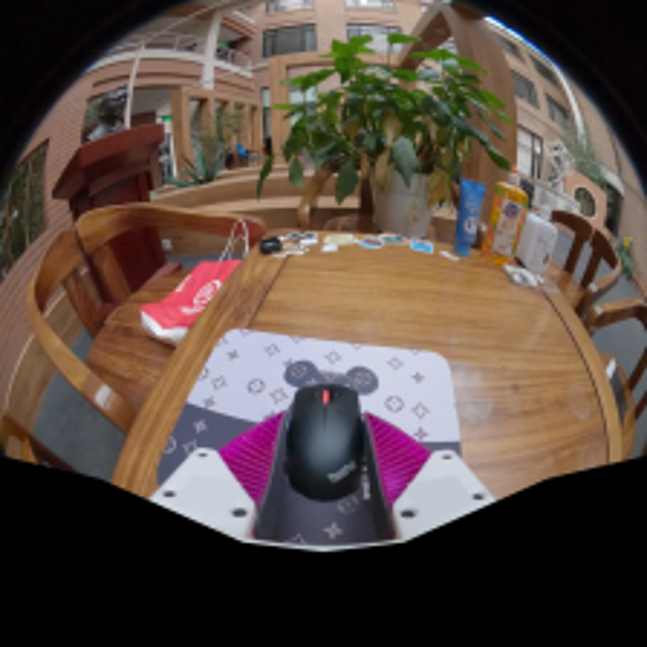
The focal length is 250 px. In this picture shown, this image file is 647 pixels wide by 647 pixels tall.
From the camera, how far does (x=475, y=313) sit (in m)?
0.315

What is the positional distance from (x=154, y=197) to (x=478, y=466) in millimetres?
2906

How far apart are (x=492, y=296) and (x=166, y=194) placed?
2.654 m

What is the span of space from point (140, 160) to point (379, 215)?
1367 millimetres

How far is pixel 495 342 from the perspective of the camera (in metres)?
0.271

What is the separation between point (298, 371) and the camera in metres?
0.246

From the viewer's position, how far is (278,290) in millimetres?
357

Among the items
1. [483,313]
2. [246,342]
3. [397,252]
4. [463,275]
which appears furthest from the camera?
[397,252]

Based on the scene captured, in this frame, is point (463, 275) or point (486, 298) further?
point (463, 275)

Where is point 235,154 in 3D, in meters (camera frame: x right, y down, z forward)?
(-2.216, -4.214, 5.000)

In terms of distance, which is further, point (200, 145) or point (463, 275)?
point (200, 145)

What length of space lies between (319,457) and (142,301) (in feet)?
2.617

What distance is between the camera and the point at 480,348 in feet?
0.867

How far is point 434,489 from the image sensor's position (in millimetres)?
73

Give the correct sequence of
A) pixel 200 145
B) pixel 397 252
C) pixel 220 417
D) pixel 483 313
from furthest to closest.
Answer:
1. pixel 200 145
2. pixel 397 252
3. pixel 483 313
4. pixel 220 417

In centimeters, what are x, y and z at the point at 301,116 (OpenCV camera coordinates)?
(-8.8, -82.5, 75.4)

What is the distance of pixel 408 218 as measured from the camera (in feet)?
2.712

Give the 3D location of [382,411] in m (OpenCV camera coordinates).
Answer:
(0.052, 0.078, 0.210)

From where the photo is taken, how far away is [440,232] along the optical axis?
1.295 meters

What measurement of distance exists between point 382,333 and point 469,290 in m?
0.193

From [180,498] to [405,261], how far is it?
1.471ft

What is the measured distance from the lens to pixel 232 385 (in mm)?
230
